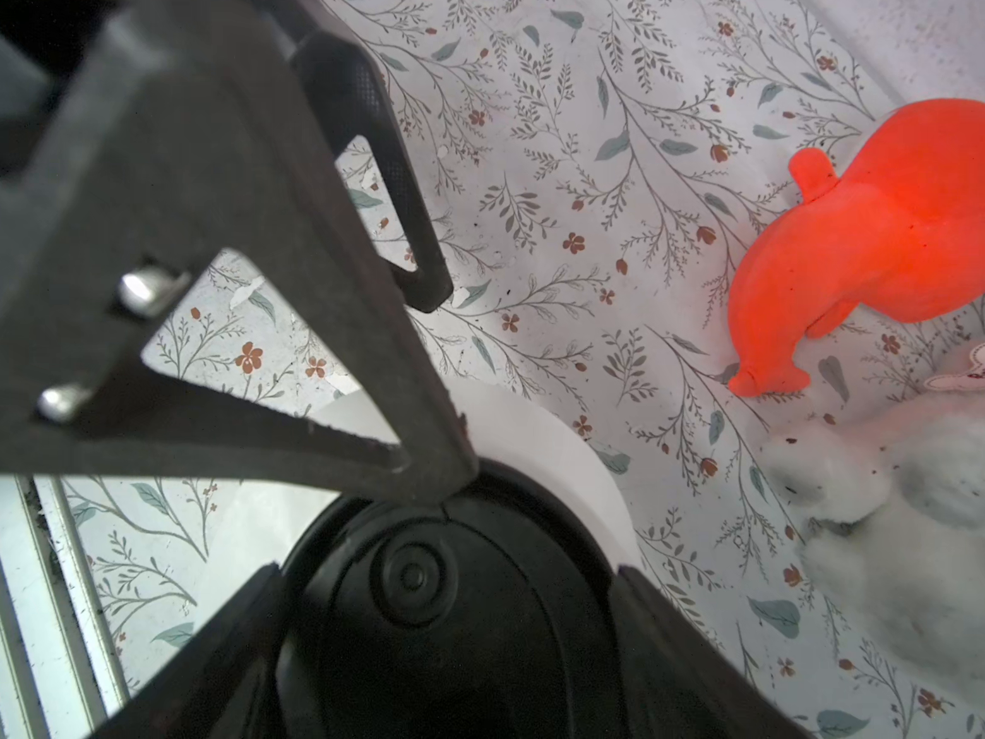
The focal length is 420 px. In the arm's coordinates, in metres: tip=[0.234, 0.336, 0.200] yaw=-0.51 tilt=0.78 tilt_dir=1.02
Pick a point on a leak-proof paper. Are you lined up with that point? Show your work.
Leak-proof paper: pixel (535, 441)
Where the gripper would land if lowered vertically: (451, 594)
Error right in the picture ≈ 0.023 m
Error up in the picture ≈ 0.033 m
Picture right, in the arm's axes = (cos(yaw), sin(yaw)) = (cos(-0.51), sin(-0.51)) = (0.873, -0.488)
Picture up, in the arm's axes = (-sin(yaw), cos(yaw)) = (0.488, 0.873)
Move = error right × picture right + error up × picture up = 0.023 × (0.873, -0.488) + 0.033 × (0.488, 0.873) = (0.036, 0.018) m
Goal = tip + move = (0.234, 0.336) + (0.036, 0.018) = (0.270, 0.354) m
Length of the move = √(0.036² + 0.018²) = 0.040 m
Lined up (within 0.02 m)? 0.040 ≥ 0.02, so no
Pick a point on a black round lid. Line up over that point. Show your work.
Black round lid: pixel (411, 578)
Where the gripper would land if lowered vertically: (451, 594)
Error right in the picture ≈ -0.009 m
Error up in the picture ≈ 0.005 m
Picture right, in the arm's axes = (cos(yaw), sin(yaw)) = (cos(-0.51), sin(-0.51)) = (0.873, -0.488)
Picture up, in the arm's axes = (-sin(yaw), cos(yaw)) = (0.488, 0.873)
Move = error right × picture right + error up × picture up = -0.009 × (0.873, -0.488) + 0.005 × (0.488, 0.873) = (-0.005, 0.009) m
Goal = tip + move = (0.234, 0.336) + (-0.005, 0.009) = (0.229, 0.345) m
Length of the move = √((-0.005)² + 0.009²) = 0.010 m
Lined up before the move (within 0.02 m)? 0.010 < 0.02, so yes
